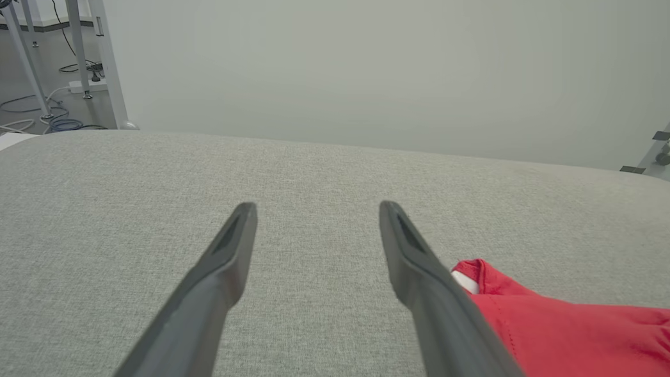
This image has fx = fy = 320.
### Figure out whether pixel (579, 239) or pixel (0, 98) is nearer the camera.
pixel (579, 239)

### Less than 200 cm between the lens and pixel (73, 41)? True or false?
true

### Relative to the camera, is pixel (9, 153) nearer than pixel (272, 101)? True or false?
true

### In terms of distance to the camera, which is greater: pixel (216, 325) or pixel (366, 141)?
pixel (366, 141)

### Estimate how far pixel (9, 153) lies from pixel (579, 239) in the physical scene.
approx. 65.5 cm

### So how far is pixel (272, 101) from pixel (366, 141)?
approx. 22.2 cm

